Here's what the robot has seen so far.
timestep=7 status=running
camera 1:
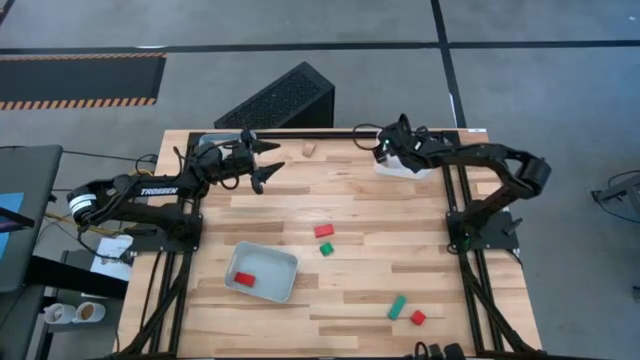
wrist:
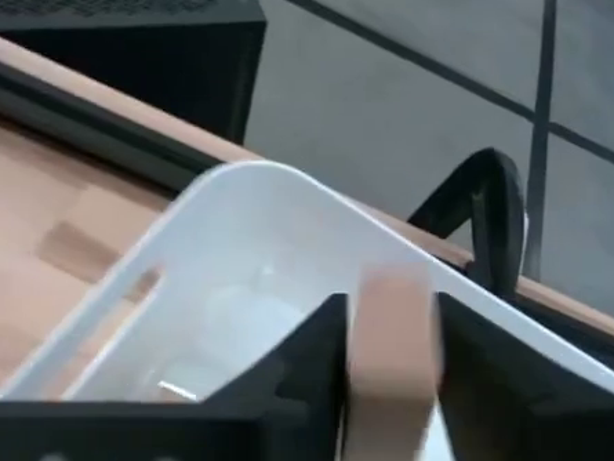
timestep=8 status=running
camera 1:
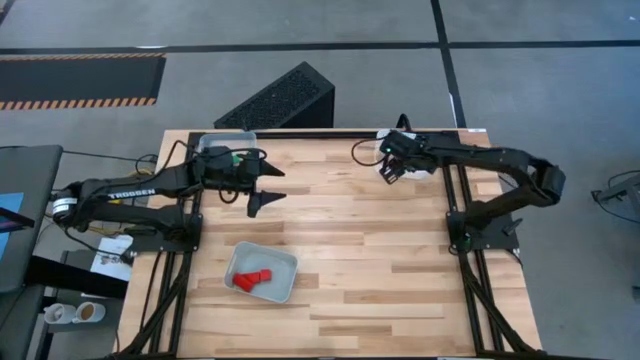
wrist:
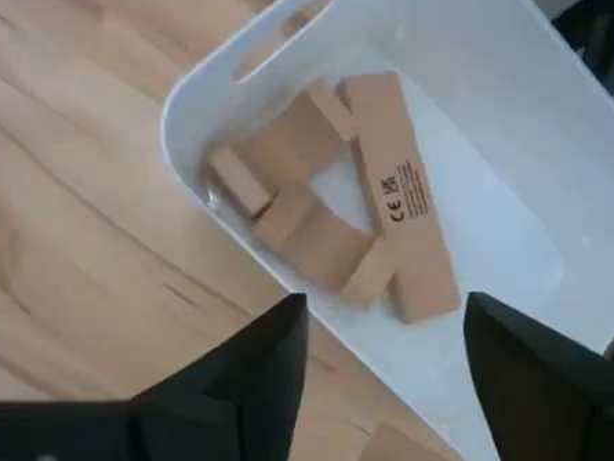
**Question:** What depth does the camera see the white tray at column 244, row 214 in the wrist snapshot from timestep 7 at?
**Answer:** About 14.9cm

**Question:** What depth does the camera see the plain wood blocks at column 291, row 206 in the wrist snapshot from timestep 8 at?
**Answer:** About 20.5cm

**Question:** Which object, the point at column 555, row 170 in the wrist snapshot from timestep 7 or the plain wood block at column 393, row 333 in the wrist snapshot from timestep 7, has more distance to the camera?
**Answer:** The point at column 555, row 170 in the wrist snapshot from timestep 7

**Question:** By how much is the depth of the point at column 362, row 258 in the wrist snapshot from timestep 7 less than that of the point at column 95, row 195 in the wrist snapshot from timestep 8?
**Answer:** 5.8cm

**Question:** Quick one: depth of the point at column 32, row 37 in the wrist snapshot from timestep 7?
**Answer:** About 57.7cm

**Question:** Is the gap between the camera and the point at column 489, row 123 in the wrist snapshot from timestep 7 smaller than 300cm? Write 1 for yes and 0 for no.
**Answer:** 1

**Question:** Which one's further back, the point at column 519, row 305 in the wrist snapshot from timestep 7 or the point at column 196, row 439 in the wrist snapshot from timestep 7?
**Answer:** The point at column 519, row 305 in the wrist snapshot from timestep 7

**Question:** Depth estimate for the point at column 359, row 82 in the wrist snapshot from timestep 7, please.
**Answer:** About 150.3cm

